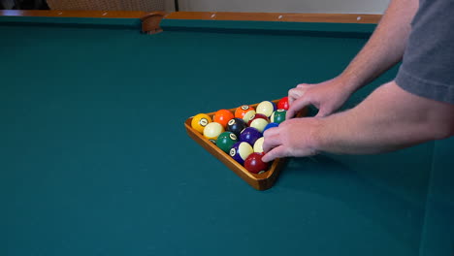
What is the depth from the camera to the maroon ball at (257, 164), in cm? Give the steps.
Edge pixels: (243, 164), (268, 164)
Physical span parallel to the image plane ≈ 6.9 cm
Span in the image = 268 − 243 = 25 px
Focal length ≈ 350 px
Depth = focal length × physical span ÷ span in the image = 350 × 6.9 ÷ 25 = 96.6 cm
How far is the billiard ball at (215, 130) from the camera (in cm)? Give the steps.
Edge pixels: (205, 137), (220, 124)
Physical span parallel to the image plane ≈ 6.8 cm
Span in the image = √((220 − 205)² + (137 − 124)²) = 20 px
Depth = focal length × physical span ÷ span in the image = 350 × 6.8 ÷ 20 = 119.0 cm
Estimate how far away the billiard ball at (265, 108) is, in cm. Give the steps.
Edge pixels: (255, 108), (275, 108)
Physical span parallel to the image plane ≈ 7.0 cm
Span in the image = 275 − 255 = 20 px
Depth = focal length × physical span ÷ span in the image = 350 × 7.0 ÷ 20 = 122.5 cm
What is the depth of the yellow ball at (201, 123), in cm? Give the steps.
Edge pixels: (206, 114), (193, 129)
Physical span parallel to the image plane ≈ 6.9 cm
Span in the image = √((206 − 193)² + (129 − 114)²) = 20 px
Depth = focal length × physical span ÷ span in the image = 350 × 6.9 ÷ 20 = 120.8 cm
